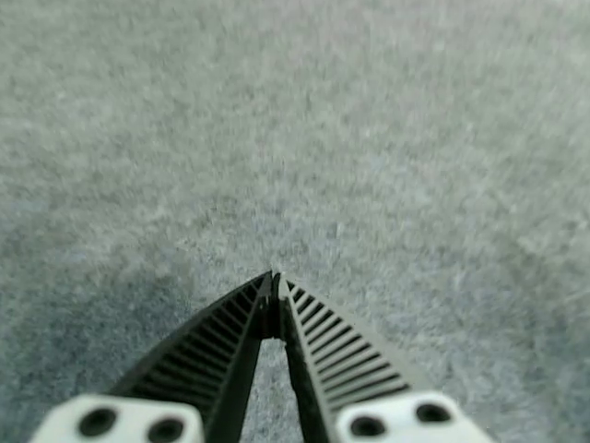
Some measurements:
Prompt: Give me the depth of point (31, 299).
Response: Looking through the camera, point (31, 299) is about 7.4 inches away.

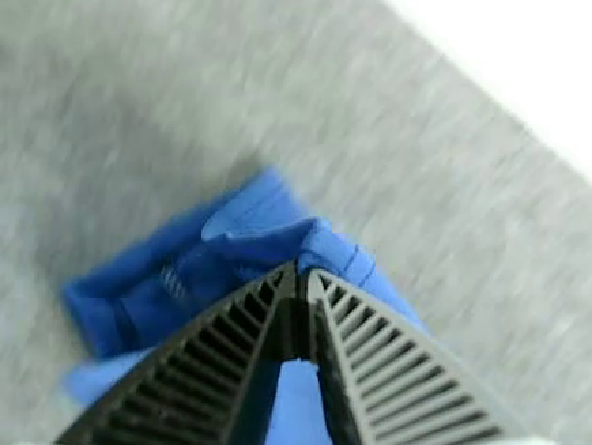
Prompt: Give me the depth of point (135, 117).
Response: Looking through the camera, point (135, 117) is about 12.5 inches away.

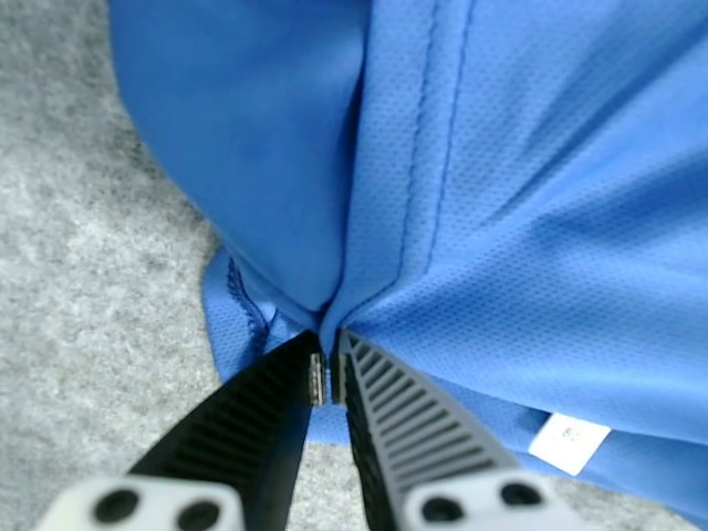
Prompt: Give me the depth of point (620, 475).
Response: Looking through the camera, point (620, 475) is about 6.3 inches away.

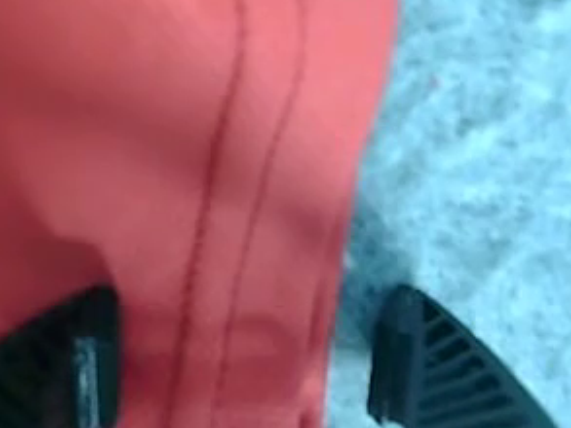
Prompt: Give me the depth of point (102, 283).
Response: Looking through the camera, point (102, 283) is about 4.4 inches away.

